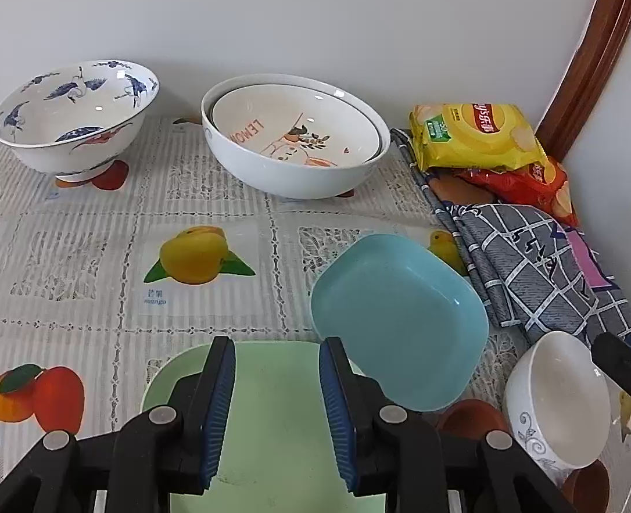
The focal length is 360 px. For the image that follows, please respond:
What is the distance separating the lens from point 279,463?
0.642ft

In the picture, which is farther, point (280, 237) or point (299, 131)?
point (299, 131)

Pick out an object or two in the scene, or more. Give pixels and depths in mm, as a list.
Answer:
- blue-patterned bowl (76, 115): 326 mm
- table (79, 260): 250 mm
- light green square plate (277, 498): 182 mm
- folded grey checked cloth (533, 272): 294 mm
- small white bowl (559, 400): 281 mm
- larger white bowl (284, 178): 299 mm

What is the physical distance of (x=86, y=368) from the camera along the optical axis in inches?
7.94

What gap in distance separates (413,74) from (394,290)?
336mm

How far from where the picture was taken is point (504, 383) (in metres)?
0.283

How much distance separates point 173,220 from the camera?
11.91 inches

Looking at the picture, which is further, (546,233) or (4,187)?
(546,233)

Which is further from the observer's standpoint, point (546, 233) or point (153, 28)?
point (546, 233)

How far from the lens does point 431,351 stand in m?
0.278

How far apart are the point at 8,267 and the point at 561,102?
84.2cm

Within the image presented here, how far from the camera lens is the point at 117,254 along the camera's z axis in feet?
0.863

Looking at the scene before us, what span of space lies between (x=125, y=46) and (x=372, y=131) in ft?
1.016

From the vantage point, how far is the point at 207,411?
0.074 m

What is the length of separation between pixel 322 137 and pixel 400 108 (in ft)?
0.541

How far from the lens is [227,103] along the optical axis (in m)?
0.360

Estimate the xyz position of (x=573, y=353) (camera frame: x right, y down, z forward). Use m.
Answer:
(0.241, 0.087, 0.259)

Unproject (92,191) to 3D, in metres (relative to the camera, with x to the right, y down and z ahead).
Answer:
(-0.218, -0.065, 0.300)
